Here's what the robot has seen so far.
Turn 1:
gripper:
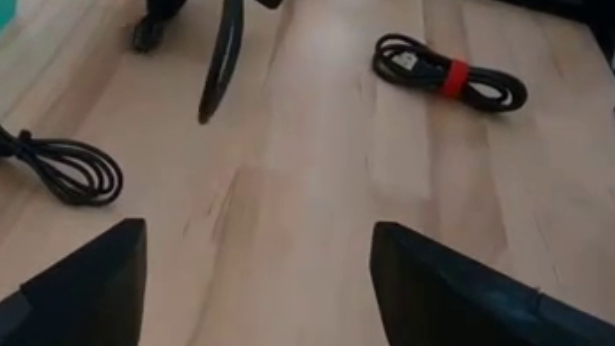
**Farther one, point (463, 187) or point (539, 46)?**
Looks like point (539, 46).

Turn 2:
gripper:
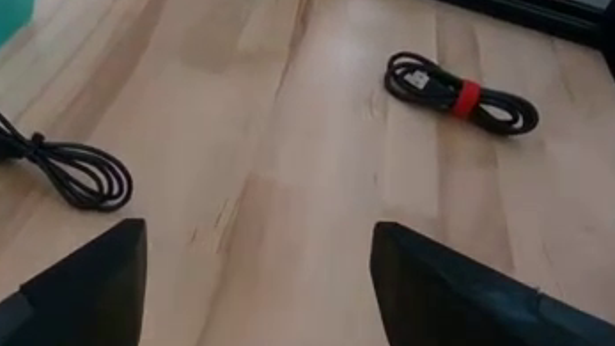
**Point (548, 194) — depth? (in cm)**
Somewhere near 48.5 cm.

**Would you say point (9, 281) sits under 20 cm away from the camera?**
no

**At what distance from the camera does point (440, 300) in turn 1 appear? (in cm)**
About 8.6 cm from the camera.

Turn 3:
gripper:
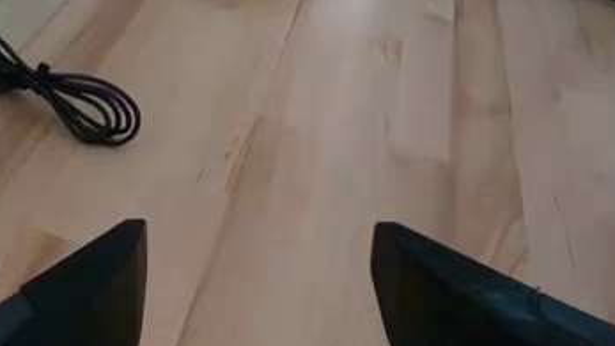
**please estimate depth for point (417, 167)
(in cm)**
The depth is 40.4 cm.

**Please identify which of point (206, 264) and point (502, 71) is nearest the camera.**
Point (206, 264).

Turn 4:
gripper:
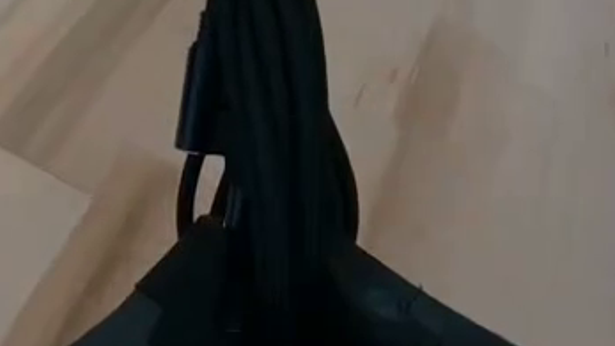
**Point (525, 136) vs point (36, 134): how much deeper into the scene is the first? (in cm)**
Close to 7.8 cm.

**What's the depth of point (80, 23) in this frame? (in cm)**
Roughly 22.1 cm.

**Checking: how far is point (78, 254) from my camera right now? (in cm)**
Close to 18.3 cm.

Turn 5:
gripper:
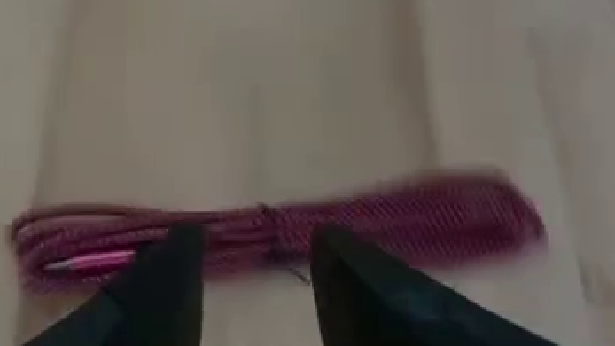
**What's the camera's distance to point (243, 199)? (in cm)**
Somewhere near 19.1 cm.

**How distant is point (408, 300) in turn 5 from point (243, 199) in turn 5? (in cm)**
Just about 12.0 cm.

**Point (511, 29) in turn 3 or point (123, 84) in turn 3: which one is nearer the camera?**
Point (123, 84) in turn 3 sits closer.

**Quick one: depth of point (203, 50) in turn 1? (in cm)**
47.5 cm.

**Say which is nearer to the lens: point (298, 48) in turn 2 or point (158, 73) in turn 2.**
point (158, 73) in turn 2

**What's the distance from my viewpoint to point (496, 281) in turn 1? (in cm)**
Around 8.5 cm.

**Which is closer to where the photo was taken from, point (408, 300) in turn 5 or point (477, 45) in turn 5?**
Point (408, 300) in turn 5 sits closer.

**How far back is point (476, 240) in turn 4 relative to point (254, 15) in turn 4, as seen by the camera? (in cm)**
14.7 cm, approximately.

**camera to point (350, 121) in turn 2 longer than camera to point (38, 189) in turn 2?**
yes

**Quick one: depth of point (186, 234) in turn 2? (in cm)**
It's 34.3 cm away.

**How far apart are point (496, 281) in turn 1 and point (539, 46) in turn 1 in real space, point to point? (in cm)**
I'd say 61.2 cm.

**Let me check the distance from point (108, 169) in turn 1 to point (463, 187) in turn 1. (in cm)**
~25.6 cm

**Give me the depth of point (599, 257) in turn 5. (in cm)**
About 22.4 cm from the camera.

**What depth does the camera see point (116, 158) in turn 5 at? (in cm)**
Depth: 18.3 cm.

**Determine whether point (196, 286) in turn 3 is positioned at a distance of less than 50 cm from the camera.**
yes

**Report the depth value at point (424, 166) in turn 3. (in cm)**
That's 40.8 cm.

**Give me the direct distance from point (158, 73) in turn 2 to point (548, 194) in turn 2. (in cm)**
Roughly 32.2 cm in a straight line.

